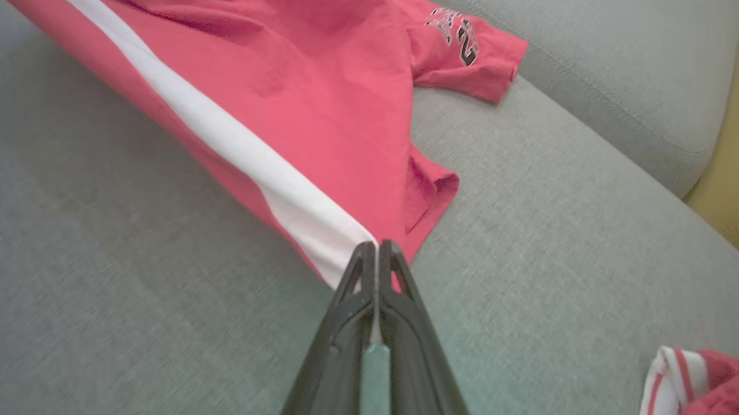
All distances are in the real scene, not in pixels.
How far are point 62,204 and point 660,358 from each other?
0.332m

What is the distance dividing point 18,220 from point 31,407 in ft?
0.299

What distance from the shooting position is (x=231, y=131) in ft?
0.451

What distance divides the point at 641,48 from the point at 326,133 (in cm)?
54.4

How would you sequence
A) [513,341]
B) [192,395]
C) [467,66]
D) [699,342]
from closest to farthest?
[192,395] < [513,341] < [699,342] < [467,66]

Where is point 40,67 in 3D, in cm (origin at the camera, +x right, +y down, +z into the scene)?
(-21.1, -9.0, 20.8)

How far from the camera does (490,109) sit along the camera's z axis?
276mm

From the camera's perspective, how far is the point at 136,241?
0.161 meters

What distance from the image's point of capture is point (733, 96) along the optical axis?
56.8 centimetres

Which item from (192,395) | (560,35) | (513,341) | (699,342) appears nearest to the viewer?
(192,395)

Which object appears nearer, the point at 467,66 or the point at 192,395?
the point at 192,395

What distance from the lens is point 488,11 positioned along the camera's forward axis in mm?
470

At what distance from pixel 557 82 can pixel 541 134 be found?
219 mm

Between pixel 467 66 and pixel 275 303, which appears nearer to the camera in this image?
pixel 275 303

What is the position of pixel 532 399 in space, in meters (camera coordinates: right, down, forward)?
(0.078, 0.093, 0.152)

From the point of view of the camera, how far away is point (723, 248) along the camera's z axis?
0.259 m

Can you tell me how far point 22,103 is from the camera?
7.58 inches

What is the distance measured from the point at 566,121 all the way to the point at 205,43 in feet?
0.965

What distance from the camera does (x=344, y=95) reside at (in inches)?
8.34

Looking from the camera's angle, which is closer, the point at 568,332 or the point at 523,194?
the point at 568,332

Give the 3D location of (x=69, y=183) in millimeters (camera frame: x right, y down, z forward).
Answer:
(-158, -13, 172)

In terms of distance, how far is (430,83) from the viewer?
26.4 centimetres

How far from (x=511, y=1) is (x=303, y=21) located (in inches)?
15.26
